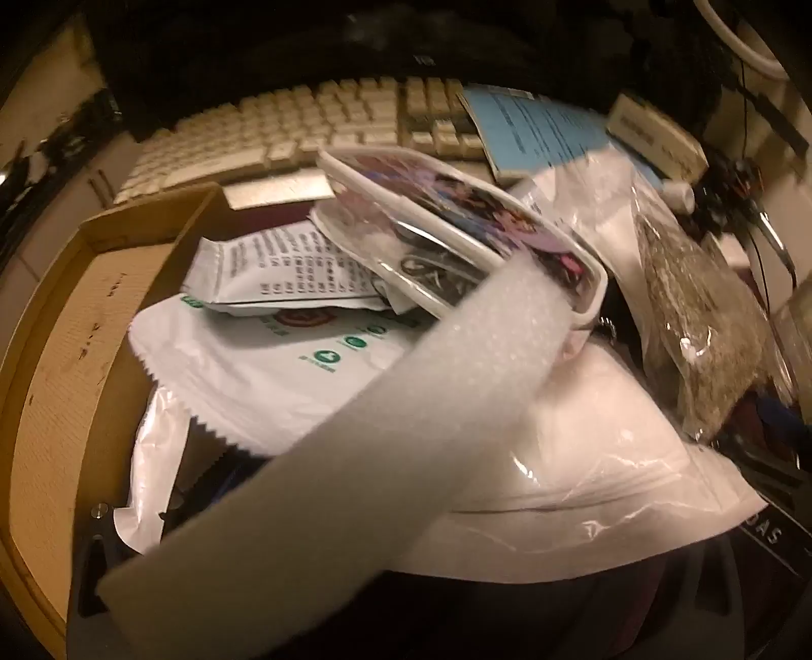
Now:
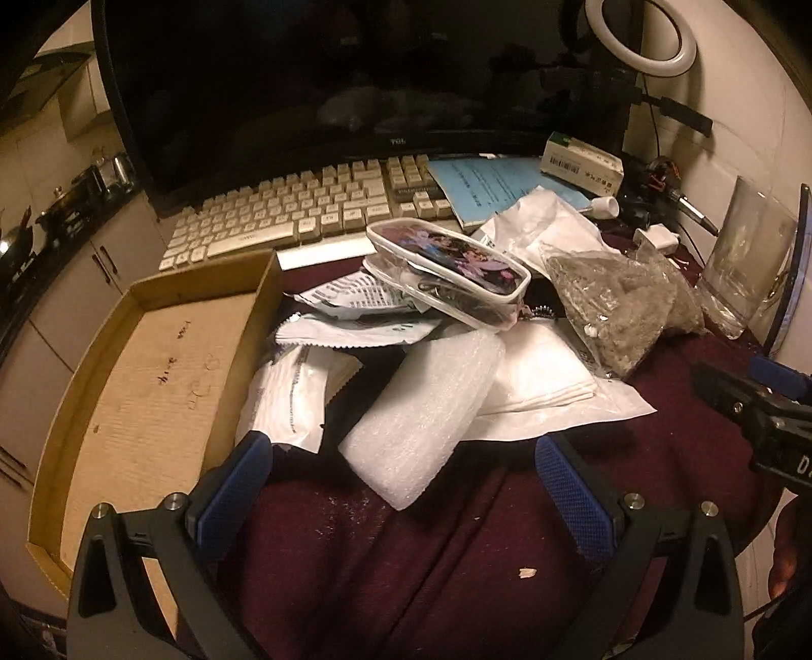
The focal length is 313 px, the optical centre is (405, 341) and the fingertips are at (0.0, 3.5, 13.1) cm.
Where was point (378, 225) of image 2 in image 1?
[351, 152]
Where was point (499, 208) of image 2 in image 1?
[551, 160]
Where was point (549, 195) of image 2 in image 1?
[624, 160]
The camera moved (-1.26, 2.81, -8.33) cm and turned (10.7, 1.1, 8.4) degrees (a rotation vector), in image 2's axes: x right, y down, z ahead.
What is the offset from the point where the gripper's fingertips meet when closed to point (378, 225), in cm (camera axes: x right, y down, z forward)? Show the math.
Same point in image 1: (351, 152)
Lens distortion: too large to triangulate
Depth by eye ≈ 17.7 cm
Right of the camera ≈ -1.6 cm
Down from the camera ≈ -6.9 cm
From the fingertips = (right, down, depth) − fingertips = (-1.6, -6.9, 17.7) − (0.0, 3.5, 13.1) = (-1.6, -10.4, 4.6) cm
If I closed now, would that point be between the fingertips? no
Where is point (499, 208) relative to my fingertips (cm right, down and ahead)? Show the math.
Same point in image 1: (551, 160)
Lens distortion: too large to triangulate
Depth by eye ≈ 28.8 cm
Right of the camera ≈ 9.5 cm
Down from the camera ≈ -13.6 cm
From the fingertips = (right, down, depth) − fingertips = (9.5, -13.6, 28.8) − (0.0, 3.5, 13.1) = (9.5, -17.1, 15.7) cm
If I closed now, would that point be between the fingertips? no
